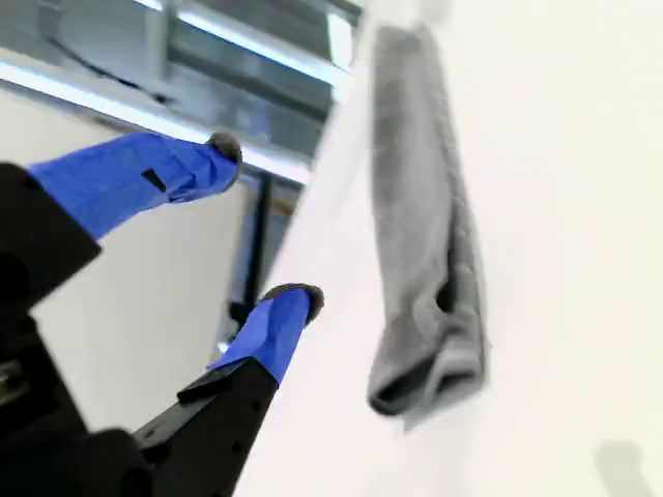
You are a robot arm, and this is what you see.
### What distance separates the surface at (613, 157) from the camera? Answer in millimeters. Leave out the unit.
191

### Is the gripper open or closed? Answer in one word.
Open

### i need the depth for the towel seen at (419, 228)
Answer in millimeters. Leave out the unit.
332

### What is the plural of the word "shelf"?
Shelves

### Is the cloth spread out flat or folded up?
Folded up

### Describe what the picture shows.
A black robot gripper with blue-wrapped fingers is near a folded grey cloth lying on a white surface, with bright lights in the blurry background.

